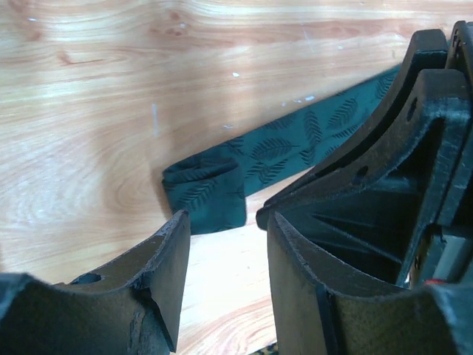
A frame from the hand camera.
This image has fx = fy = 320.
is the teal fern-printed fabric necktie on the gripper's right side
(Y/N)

N

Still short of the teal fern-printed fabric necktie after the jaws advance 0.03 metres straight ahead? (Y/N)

Y

